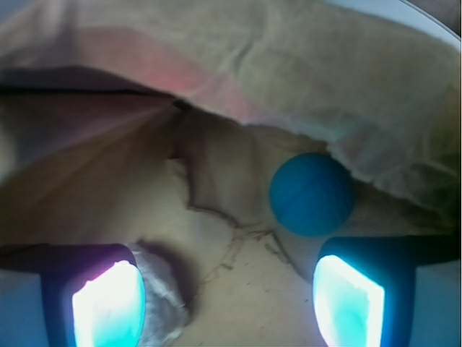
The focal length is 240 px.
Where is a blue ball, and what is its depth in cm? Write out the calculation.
Pixel: (312, 188)
Edge pixels: (282, 165), (340, 224)
Size in pixels = sqrt((340 - 282)^2 + (224 - 165)^2) = 83 px
Actual size ≈ 3.7 cm
Depth = focal length * actual size / size in pixels = 240 * 3.7 / 83 = 10.7 cm
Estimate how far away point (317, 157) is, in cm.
11.0
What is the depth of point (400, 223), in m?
0.12
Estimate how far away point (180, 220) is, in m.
0.14
